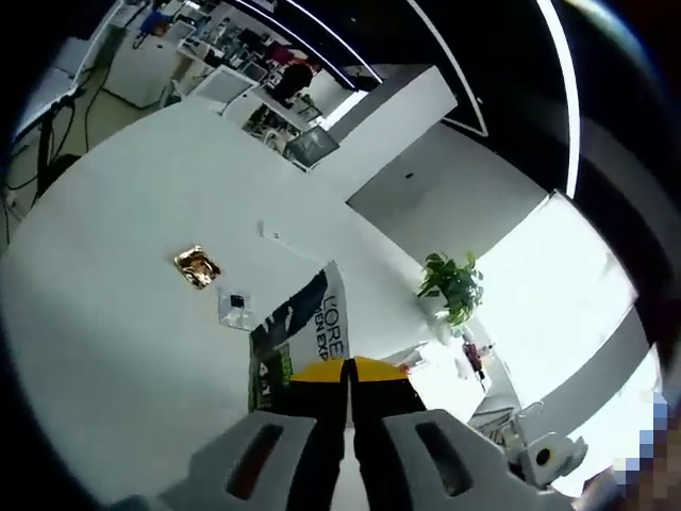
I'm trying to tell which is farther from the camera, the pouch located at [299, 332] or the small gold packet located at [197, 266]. small gold packet
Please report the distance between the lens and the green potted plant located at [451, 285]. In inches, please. 37.1
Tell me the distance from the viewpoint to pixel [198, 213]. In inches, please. 13.8
